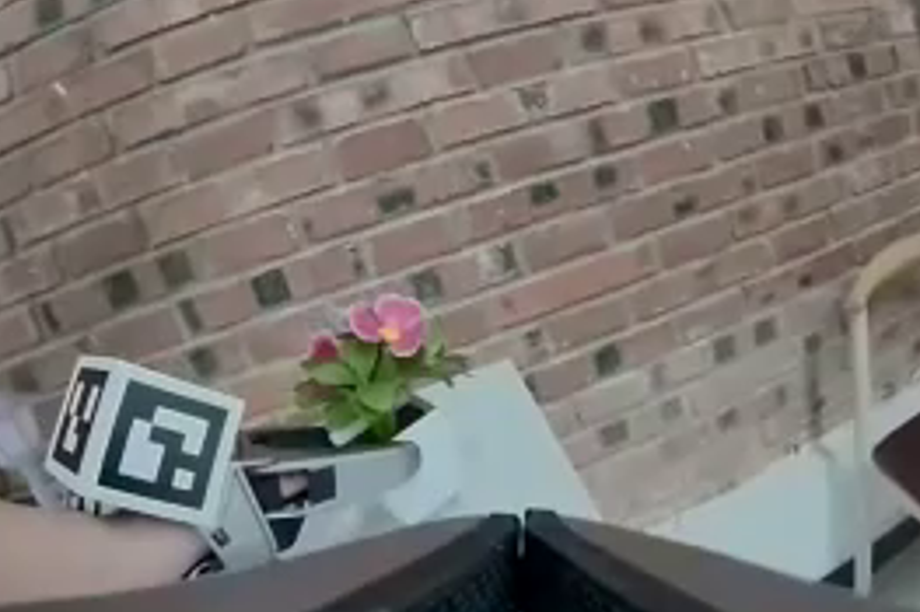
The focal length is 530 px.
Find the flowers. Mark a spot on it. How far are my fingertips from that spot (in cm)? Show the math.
Where the fingertips would meet: at (505, 504), depth ≈ 10.7 cm
Flowers: at (369, 368), depth ≈ 31.9 cm
Forward = object depth − fingertip depth = 31.9 − 10.7 = 21.2 cm
Right of the fingertips ≈ -9.9 cm
Down from the fingertips ≈ 1.8 cm
Total distance = √(forward² + right² + down²) = √(21.2² + (-9.9)² + 1.8²) = 23.5 cm
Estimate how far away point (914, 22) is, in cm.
79.7
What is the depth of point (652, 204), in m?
0.703
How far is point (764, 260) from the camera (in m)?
0.768
